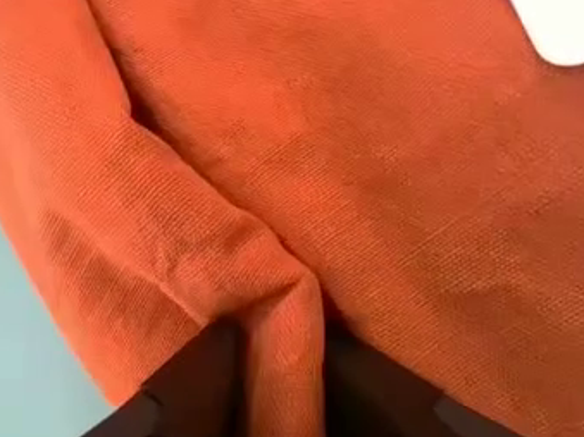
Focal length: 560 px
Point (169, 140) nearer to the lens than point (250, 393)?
no
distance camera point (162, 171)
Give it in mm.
103
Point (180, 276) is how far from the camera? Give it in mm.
97
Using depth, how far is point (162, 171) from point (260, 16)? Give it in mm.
34
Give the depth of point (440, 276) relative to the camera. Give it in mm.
97
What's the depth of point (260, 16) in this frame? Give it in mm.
106
